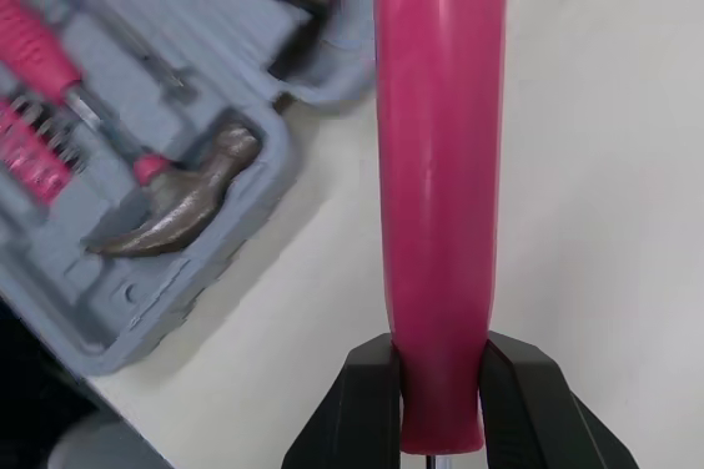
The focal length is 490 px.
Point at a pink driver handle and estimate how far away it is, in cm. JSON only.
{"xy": [440, 46], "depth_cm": 7.7}
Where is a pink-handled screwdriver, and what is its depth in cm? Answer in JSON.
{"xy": [31, 50], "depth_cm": 17.8}
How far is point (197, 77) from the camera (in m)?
0.170
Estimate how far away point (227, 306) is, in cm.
18.4
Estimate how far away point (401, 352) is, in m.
0.091
